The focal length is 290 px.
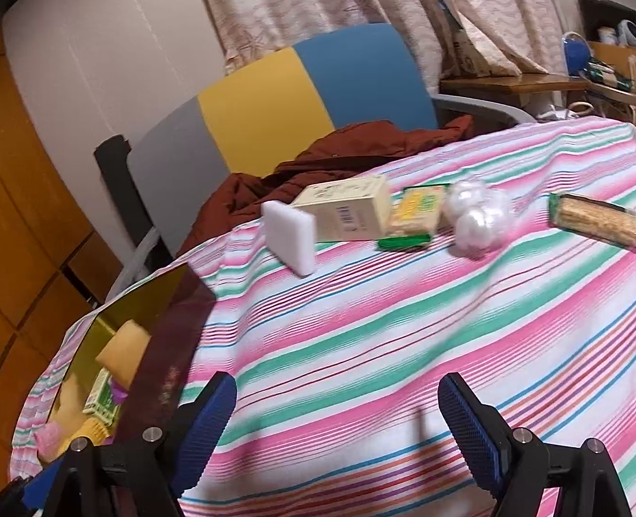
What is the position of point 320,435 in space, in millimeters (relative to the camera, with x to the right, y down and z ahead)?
(0, 102, 145)

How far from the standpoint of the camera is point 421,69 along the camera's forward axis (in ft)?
2.997

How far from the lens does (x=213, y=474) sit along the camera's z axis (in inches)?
5.77

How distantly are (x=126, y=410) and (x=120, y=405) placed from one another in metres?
0.117

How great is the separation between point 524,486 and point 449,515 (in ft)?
0.259

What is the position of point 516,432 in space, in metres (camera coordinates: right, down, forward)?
(0.058, 0.049, 0.058)

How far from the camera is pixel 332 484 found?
11.7cm

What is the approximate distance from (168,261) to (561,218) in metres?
1.186

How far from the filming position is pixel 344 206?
0.273 metres

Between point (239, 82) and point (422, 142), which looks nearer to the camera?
point (422, 142)

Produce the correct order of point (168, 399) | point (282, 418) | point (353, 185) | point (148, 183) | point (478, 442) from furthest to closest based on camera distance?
point (148, 183) > point (353, 185) > point (168, 399) > point (282, 418) > point (478, 442)

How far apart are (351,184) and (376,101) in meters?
0.739

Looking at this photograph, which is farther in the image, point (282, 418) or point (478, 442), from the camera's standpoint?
point (282, 418)

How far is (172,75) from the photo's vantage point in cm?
92.6

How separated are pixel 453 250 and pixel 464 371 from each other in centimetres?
11.8

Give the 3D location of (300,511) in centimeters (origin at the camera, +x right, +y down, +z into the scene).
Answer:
(-1.2, 13.3, 10.9)

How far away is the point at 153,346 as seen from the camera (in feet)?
0.674

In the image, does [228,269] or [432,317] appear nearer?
[432,317]

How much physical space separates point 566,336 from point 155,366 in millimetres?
302

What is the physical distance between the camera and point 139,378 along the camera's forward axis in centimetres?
17.9

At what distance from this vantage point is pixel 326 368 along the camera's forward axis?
18.3 cm

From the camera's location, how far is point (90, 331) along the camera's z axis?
13.84 inches

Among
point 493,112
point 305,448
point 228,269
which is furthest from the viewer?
point 493,112
